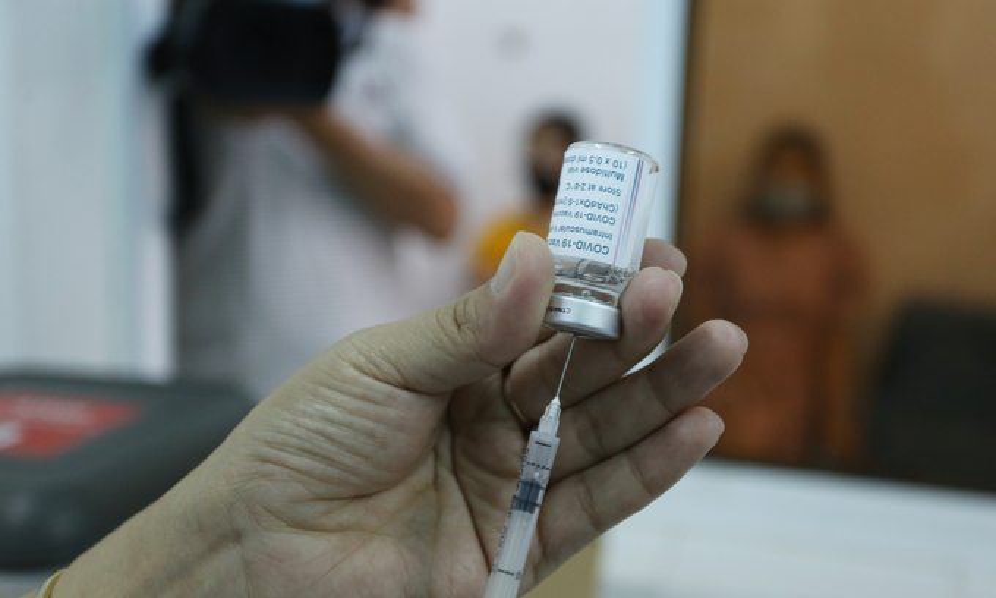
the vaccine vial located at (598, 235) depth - 229 mm.
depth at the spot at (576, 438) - 266 mm.
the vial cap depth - 229 mm.
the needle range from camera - 251 mm.
